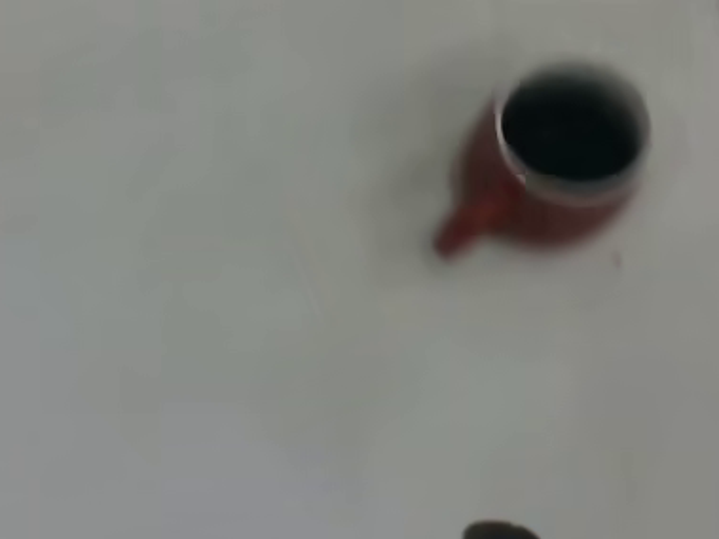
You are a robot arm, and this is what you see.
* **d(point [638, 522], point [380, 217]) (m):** 0.22
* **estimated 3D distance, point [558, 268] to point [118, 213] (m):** 0.25
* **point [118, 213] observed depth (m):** 0.65
